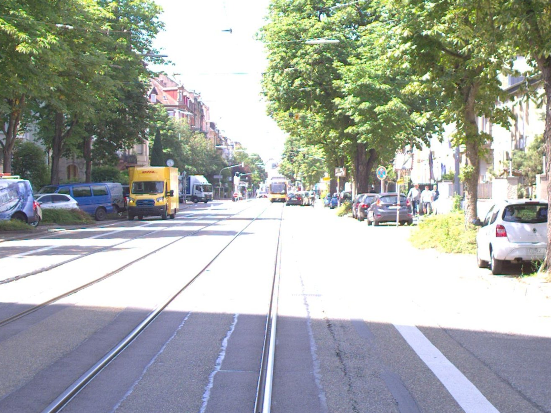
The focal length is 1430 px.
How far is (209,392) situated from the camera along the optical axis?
11047mm

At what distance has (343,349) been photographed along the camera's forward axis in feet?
46.7

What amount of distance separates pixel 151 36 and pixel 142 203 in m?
8.63

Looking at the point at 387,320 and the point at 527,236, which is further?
the point at 527,236

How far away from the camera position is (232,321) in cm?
1695

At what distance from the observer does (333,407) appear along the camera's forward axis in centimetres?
1053

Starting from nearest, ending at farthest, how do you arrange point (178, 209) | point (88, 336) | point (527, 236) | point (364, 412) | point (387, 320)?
point (364, 412), point (88, 336), point (387, 320), point (527, 236), point (178, 209)

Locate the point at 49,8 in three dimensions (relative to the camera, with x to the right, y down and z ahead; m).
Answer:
(-7.55, -6.55, 47.84)

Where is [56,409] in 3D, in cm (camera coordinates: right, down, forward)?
(-157, 144, 1029)

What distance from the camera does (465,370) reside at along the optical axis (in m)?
12.9

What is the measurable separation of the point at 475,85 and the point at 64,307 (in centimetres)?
2034

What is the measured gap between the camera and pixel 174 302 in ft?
65.0

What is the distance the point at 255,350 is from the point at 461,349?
2215mm

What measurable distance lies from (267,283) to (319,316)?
6037 millimetres

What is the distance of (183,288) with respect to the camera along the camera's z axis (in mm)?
22717

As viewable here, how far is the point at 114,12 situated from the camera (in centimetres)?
6060

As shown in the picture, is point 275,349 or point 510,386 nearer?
point 510,386

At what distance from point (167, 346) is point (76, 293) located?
24.6 feet

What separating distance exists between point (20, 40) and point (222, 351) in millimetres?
31842

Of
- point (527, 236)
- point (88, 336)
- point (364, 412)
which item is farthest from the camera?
point (527, 236)

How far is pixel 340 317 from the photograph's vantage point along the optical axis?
697 inches

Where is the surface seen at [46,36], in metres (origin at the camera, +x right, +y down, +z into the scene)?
(-7.33, -5.41, 45.85)

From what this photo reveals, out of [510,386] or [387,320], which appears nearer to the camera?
[510,386]
